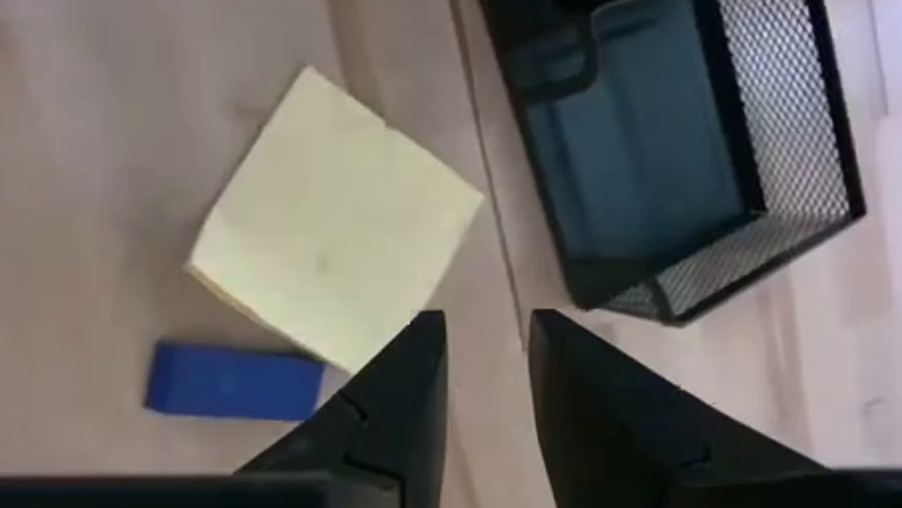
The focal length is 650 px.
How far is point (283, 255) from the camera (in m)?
0.200
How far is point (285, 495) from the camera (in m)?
0.035
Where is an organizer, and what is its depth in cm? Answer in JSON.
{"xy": [674, 86], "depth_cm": 26.4}
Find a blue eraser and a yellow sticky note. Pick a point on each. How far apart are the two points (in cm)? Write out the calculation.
Blue eraser: at (218, 383), depth ≈ 19.1 cm
Yellow sticky note: at (343, 214), depth ≈ 20.9 cm
Offset in the image plane ≈ 6.1 cm
Depth offset = 20.9 − 19.1 = 1.8 cm
Distance = √(offset in the image plane² + depth offset²) = √(6.1² + 1.8²) = 6.4 cm
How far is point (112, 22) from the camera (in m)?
0.182
